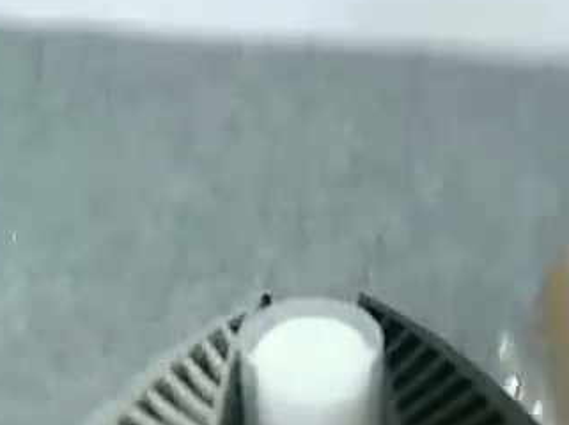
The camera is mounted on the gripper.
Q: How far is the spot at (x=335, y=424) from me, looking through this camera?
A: 4.5 inches
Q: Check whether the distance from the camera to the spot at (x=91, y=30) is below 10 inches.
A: No
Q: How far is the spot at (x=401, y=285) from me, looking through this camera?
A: 18.8 inches
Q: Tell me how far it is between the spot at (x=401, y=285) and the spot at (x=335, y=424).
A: 14.6 inches
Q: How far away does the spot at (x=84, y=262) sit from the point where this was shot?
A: 18.8 inches
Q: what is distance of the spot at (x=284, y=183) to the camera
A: 20.7 inches
